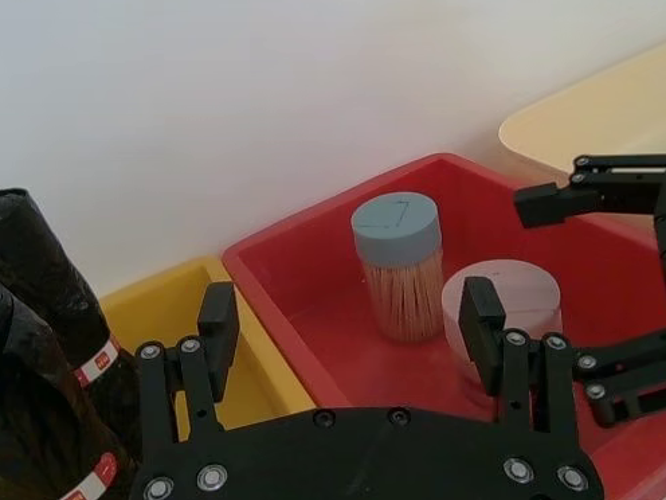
From the camera's viewpoint, is the spot at pixel 79,307 closer in than the spot at pixel 614,441? No
From the camera's viewpoint, is the spot at pixel 450,444 closer in than the spot at pixel 216,151? Yes
From the camera's viewpoint, is the spot at pixel 645,128 closer in than the spot at pixel 356,266? No
From where this photo was taken, how far away is the spot at pixel 309,328, in cm? Approximately 36.3 cm
In three-dimensional space, how far apart are the spot at pixel 309,328 and the spot at pixel 356,266, in cm? Approximately 5.8 cm
